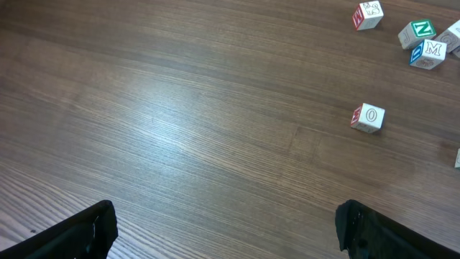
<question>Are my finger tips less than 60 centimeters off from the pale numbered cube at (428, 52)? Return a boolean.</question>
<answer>True</answer>
